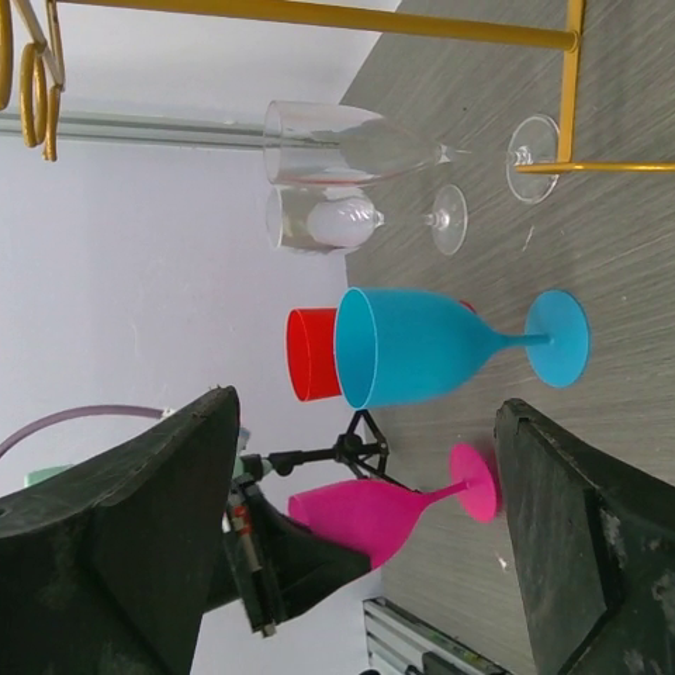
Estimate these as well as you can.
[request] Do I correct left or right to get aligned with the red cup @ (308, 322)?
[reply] left
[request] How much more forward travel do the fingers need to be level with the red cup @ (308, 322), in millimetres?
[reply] 256 millimetres
